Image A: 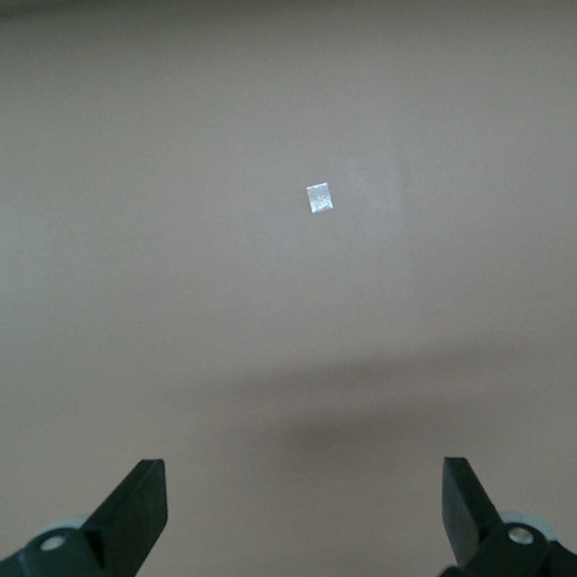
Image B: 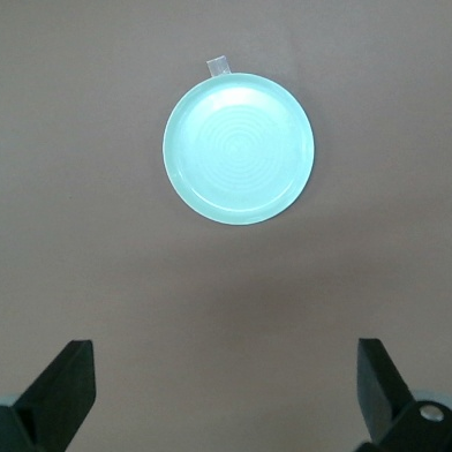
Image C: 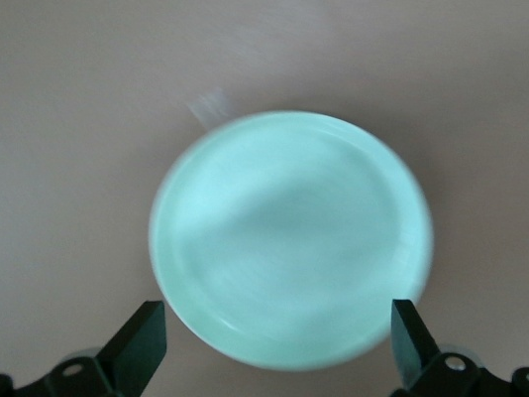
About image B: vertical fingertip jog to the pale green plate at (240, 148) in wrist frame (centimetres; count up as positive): 6.7
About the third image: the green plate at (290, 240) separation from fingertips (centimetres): 10.9
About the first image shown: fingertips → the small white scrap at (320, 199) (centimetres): 39.8
